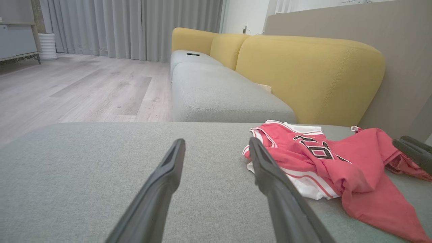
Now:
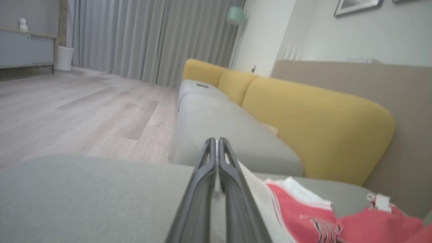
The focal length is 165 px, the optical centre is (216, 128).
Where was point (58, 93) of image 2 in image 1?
[49, 81]
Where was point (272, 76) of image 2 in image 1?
[264, 34]
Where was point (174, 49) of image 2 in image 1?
[159, 19]
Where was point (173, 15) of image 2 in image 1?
out of view
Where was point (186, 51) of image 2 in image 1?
[171, 21]
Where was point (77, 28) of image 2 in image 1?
[53, 11]
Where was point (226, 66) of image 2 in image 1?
[217, 31]
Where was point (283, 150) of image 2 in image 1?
[276, 103]
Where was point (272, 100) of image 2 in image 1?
[264, 58]
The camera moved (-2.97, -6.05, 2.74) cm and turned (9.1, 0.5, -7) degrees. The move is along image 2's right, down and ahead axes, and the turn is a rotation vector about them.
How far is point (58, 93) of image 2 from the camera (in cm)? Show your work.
In image 1: (49, 81)
Lens distortion: too large to triangulate
Depth by eye: about 159.9 cm
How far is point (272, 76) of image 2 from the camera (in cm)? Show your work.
In image 1: (264, 34)
Lens distortion: small
Without the rotation = (264, 34) rotated by (-9.1, -0.5, 7) degrees = (268, 72)
Shift in x = 268 - 272 = -4 px, too small to triangulate
Depth by eye: about 187.3 cm
